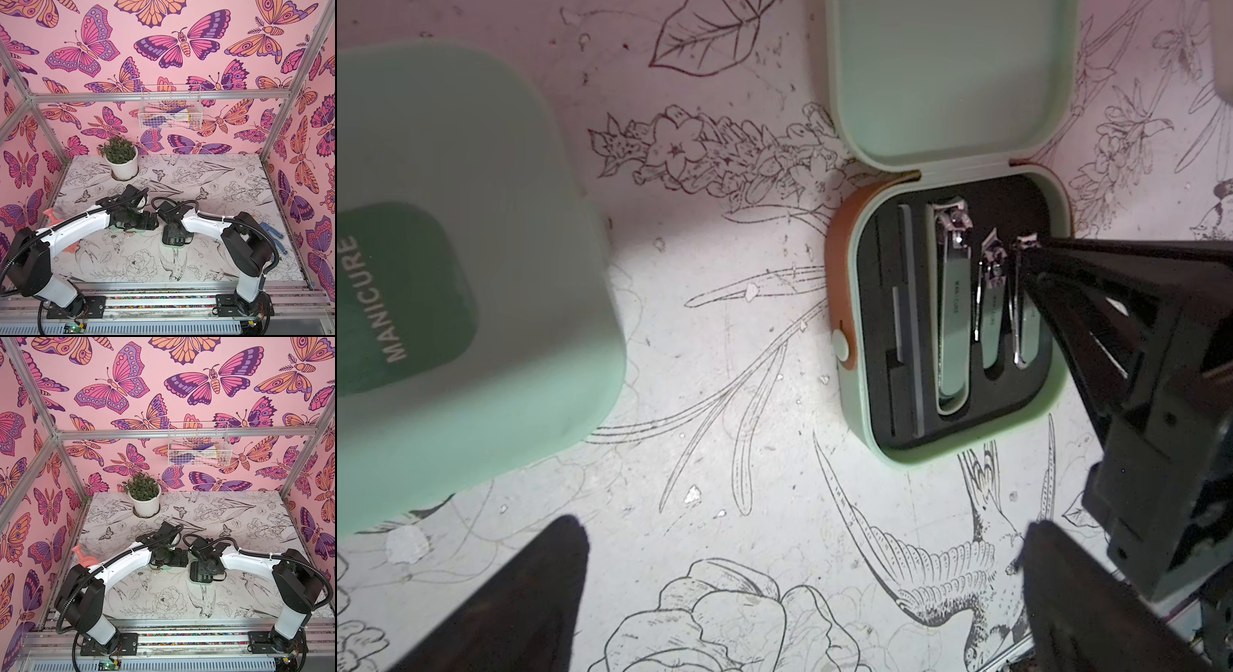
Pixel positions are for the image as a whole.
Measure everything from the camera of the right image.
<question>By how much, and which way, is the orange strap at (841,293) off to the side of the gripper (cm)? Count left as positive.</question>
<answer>-1.2</answer>
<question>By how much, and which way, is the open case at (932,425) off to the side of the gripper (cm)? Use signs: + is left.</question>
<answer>-5.2</answer>
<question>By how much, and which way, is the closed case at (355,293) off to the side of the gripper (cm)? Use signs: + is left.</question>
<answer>11.0</answer>
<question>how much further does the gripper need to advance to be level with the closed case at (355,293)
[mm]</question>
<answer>42</answer>
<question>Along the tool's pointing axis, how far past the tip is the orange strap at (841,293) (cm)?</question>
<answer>10.1</answer>
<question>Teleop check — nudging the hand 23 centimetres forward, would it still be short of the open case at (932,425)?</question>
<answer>no</answer>
